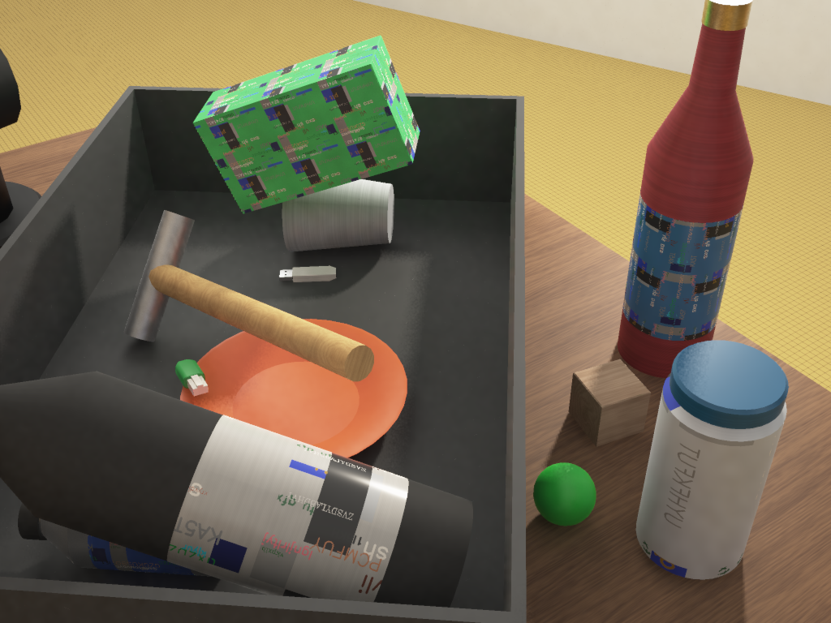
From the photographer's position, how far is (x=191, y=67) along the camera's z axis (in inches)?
126.70

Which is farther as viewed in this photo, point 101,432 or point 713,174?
point 713,174

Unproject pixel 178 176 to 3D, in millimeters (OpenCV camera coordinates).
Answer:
(-255, -145, 1011)

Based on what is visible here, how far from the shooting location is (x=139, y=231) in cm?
95.8

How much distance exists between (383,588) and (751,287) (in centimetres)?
184.6

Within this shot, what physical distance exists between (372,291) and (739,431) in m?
0.413

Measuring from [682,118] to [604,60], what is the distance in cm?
269.9

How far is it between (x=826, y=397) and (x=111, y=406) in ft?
1.802

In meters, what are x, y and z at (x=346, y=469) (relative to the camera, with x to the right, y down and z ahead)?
(-0.040, 0.090, 0.537)

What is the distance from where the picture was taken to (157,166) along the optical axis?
100.6 centimetres

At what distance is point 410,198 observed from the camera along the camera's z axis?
1002 mm

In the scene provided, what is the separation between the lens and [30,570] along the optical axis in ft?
2.054

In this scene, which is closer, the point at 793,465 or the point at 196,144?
the point at 793,465

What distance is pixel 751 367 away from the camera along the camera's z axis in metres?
0.554

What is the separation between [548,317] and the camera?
841mm

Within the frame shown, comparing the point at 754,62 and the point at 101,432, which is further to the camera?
the point at 754,62

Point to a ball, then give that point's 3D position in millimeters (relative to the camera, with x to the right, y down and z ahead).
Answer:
(564,494), at (99, 122, 628)

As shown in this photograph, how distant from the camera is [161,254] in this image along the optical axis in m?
0.794

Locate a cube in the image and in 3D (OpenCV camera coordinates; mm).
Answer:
(609, 402), at (142, 67, 691)
